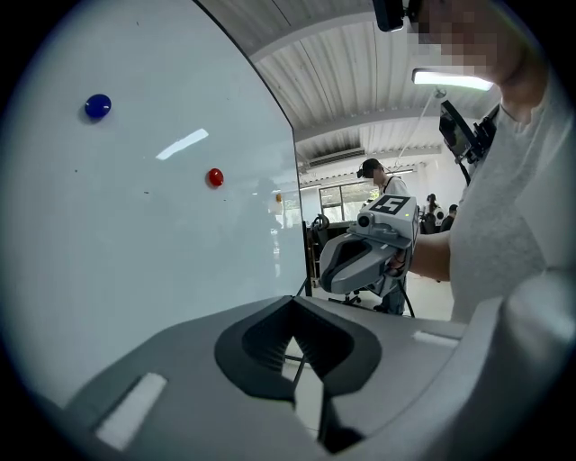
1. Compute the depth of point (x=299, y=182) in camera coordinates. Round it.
Estimated at 30 in.
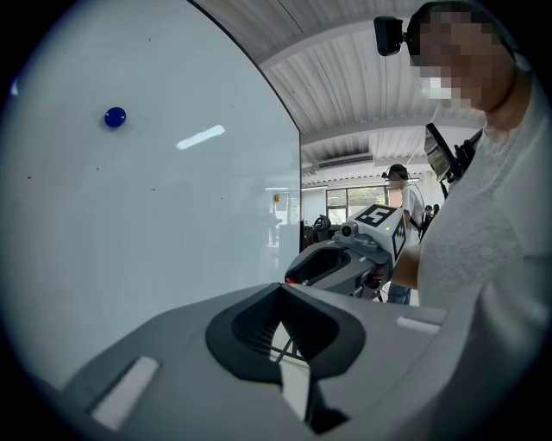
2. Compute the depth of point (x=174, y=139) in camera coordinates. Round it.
Estimated at 6 in.
